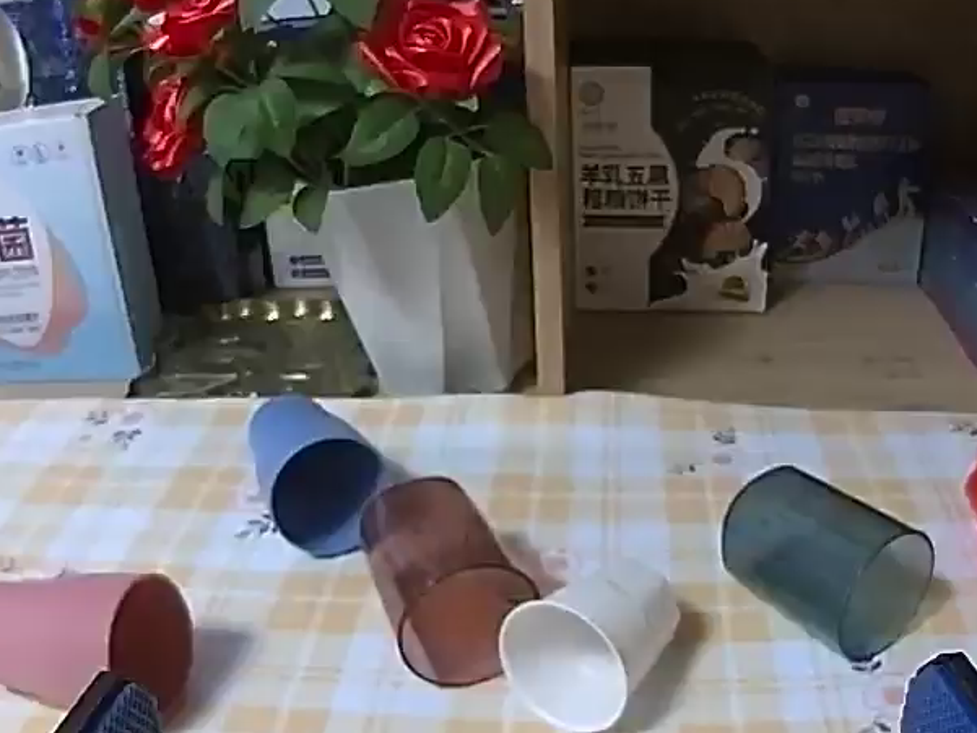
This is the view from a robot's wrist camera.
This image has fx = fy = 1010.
Question: Which way along the image's horizontal axis does the white cup near [590, 641] need to go to meet the pink cup near [78, 633]? Choose left or right.
A) left
B) right
Answer: A

Question: Consider the brown cup near [444, 584]. Is the pink cup near [78, 633] to its right or its left in the image?
A) right
B) left
Answer: B

Question: Is the white cup near [590, 641] wider than what fits between fingers that open to 0.03 m?
A) Yes
B) No
Answer: A

